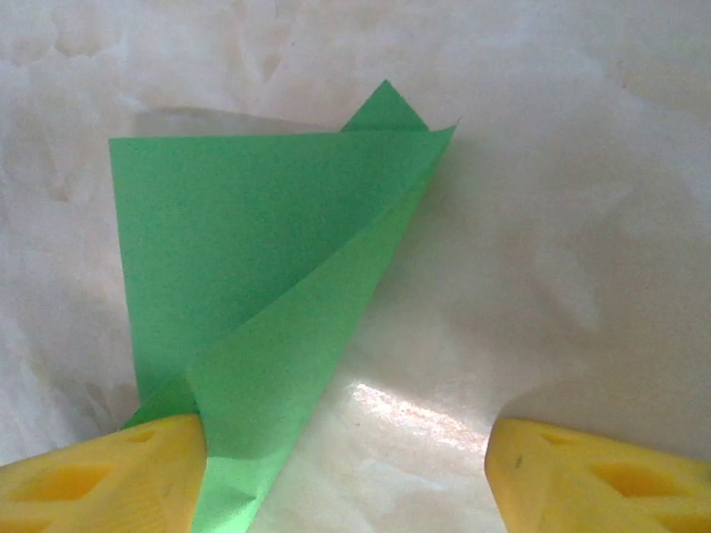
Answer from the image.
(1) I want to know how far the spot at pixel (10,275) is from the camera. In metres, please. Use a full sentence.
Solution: The distance between the lens and the spot at pixel (10,275) is 0.165 metres.
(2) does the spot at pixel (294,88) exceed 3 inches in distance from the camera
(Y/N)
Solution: Y.
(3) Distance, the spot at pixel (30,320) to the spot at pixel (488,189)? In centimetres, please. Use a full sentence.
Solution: The actual distance between the spot at pixel (30,320) and the spot at pixel (488,189) is close to 17.4 centimetres.
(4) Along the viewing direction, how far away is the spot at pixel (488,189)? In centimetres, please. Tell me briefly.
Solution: The depth of the spot at pixel (488,189) is 8.1 centimetres.
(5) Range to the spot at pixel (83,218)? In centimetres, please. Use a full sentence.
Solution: The spot at pixel (83,218) has a depth from the camera of 13.7 centimetres.
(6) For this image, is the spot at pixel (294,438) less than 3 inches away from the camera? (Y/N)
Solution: N.
